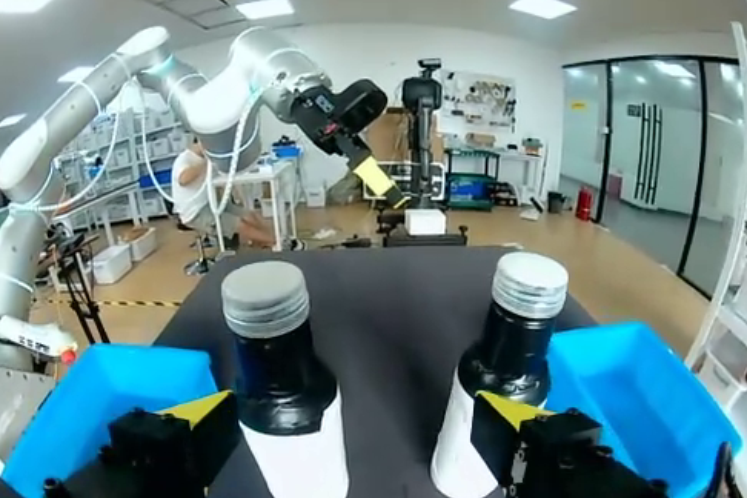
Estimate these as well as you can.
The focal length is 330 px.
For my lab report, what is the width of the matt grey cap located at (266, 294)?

around 3.7 cm

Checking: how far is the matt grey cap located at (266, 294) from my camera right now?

around 13.1 cm

